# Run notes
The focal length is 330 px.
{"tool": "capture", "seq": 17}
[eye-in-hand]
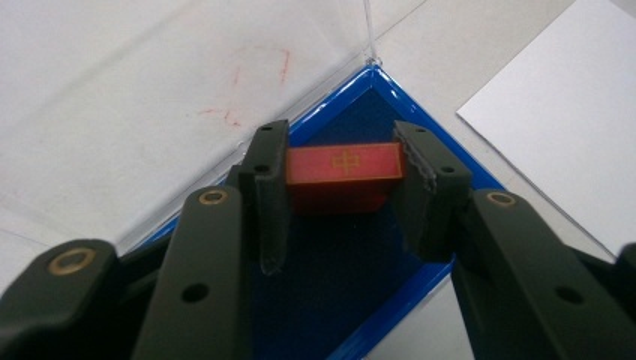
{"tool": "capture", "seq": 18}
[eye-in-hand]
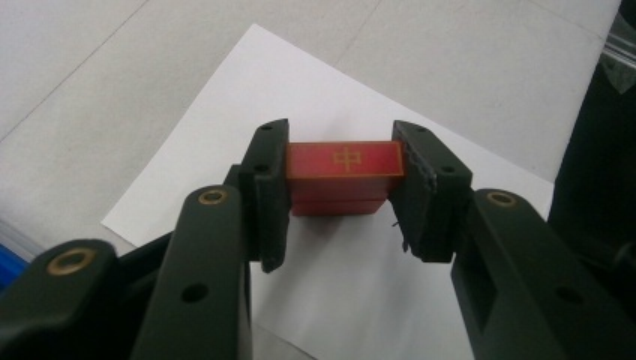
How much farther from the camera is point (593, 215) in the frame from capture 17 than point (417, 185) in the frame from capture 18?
48 millimeters.
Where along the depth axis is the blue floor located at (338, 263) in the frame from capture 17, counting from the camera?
Approx. 121 millimeters.
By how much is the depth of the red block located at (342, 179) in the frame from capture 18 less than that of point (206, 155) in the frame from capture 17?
50 millimeters.
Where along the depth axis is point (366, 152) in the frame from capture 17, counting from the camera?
Approx. 102 millimeters.
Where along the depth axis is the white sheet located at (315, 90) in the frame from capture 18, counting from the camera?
Approx. 142 millimeters.
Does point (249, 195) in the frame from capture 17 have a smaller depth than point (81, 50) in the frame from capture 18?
Yes.
